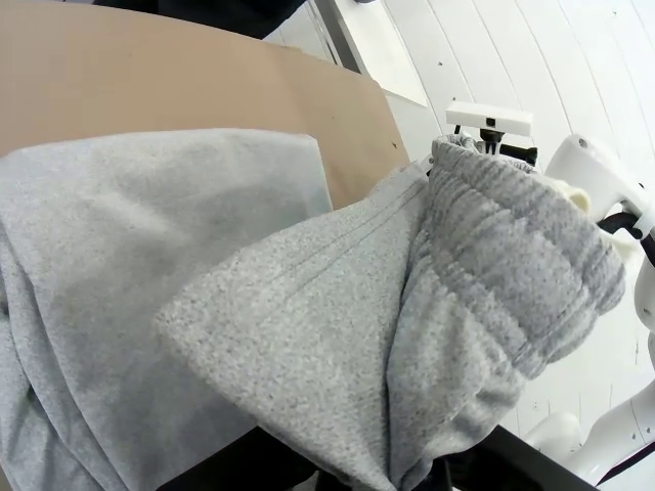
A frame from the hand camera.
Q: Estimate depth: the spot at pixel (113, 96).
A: 19.2 centimetres
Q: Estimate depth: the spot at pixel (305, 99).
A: 39.8 centimetres
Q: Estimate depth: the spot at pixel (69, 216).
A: 15.7 centimetres
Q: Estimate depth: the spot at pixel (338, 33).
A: 70.7 centimetres
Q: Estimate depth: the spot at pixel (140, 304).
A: 18.2 centimetres
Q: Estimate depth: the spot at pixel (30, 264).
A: 13.4 centimetres
